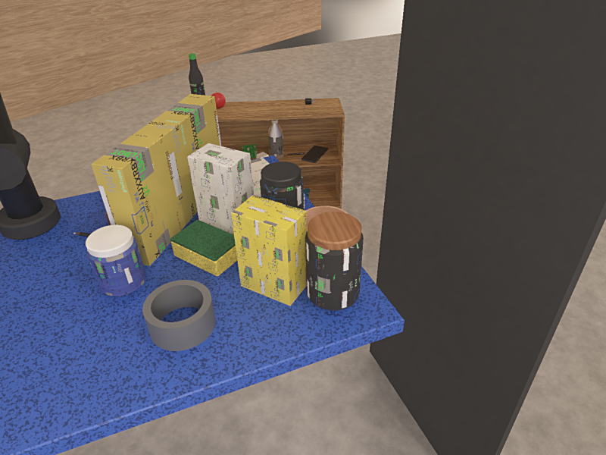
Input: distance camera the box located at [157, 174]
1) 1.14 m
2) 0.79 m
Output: 2) 0.79 m
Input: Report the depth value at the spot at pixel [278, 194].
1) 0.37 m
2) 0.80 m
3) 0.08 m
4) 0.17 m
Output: 2) 0.80 m
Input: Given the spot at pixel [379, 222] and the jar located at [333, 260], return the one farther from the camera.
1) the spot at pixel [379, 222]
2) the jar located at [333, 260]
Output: 1) the spot at pixel [379, 222]
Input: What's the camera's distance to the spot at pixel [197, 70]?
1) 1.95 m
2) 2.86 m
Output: 1) 1.95 m
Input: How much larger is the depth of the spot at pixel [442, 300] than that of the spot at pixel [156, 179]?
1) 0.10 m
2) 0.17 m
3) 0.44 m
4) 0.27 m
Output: 3) 0.44 m
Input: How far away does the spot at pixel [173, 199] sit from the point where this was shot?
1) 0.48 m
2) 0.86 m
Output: 2) 0.86 m
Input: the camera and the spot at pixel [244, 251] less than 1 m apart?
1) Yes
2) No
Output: 1) Yes
